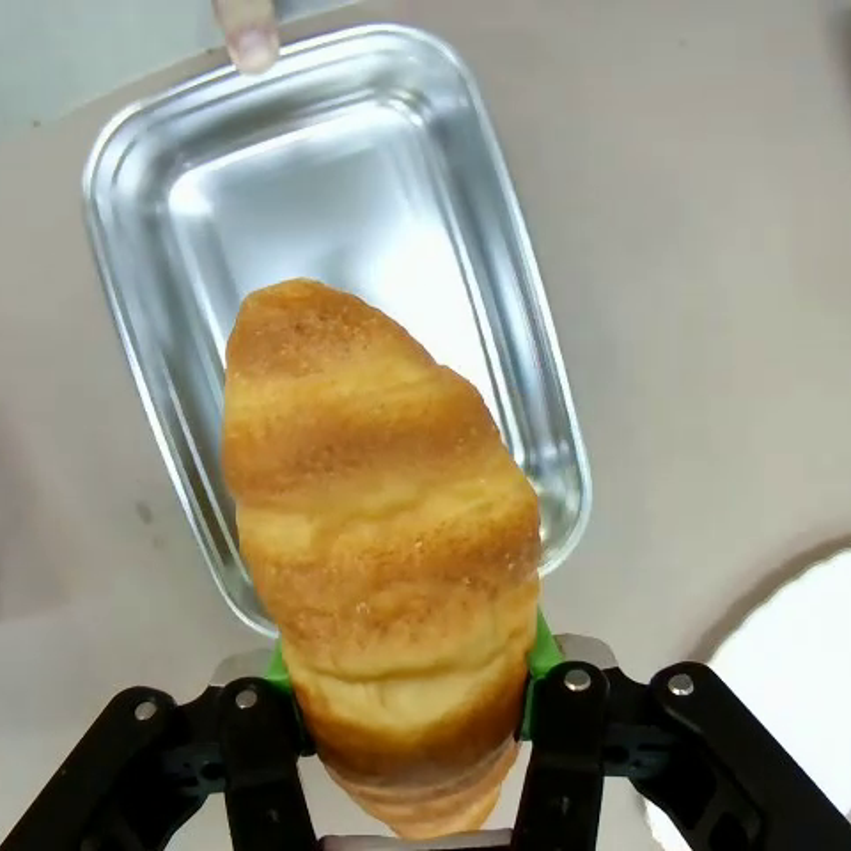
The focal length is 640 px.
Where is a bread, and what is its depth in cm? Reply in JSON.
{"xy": [382, 562], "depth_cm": 9.9}
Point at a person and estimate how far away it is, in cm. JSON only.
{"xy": [249, 34], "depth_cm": 16.4}
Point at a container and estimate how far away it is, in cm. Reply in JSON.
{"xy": [148, 158], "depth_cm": 19.6}
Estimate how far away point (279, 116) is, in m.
0.21
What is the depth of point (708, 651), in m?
0.28
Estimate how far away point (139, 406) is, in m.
0.25
